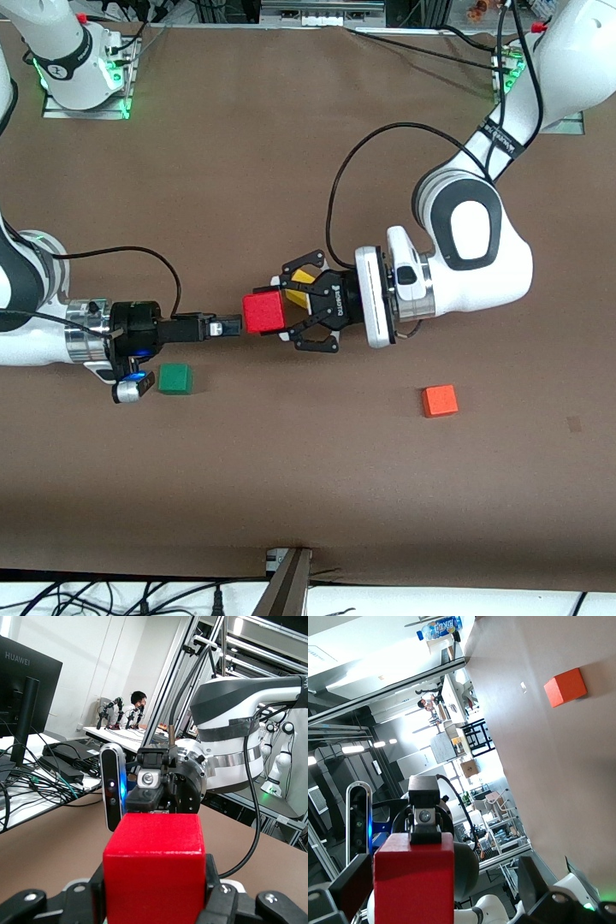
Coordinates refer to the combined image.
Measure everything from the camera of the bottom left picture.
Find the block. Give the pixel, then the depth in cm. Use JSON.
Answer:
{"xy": [154, 866], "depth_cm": 11.1}

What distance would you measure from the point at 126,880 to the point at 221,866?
0.797m

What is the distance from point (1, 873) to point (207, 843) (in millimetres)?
672

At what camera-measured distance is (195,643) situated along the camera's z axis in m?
1.248

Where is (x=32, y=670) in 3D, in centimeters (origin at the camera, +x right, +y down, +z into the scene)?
(-43.8, -36.3, 94.2)

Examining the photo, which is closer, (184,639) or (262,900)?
(262,900)

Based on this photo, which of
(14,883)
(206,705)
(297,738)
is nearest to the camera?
(206,705)

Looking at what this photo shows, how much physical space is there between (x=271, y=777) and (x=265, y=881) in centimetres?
174.6

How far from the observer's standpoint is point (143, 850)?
0.115 metres

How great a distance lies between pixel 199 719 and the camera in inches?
14.59

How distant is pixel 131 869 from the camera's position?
0.113m

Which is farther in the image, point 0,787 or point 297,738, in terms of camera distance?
point 297,738

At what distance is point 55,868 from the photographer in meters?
0.573

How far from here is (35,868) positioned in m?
0.554

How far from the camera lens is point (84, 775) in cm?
115.5

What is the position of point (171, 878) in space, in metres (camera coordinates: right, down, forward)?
(0.008, 0.049, 0.111)

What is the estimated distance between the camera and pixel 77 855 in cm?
64.1

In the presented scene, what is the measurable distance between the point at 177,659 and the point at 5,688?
2.586 feet
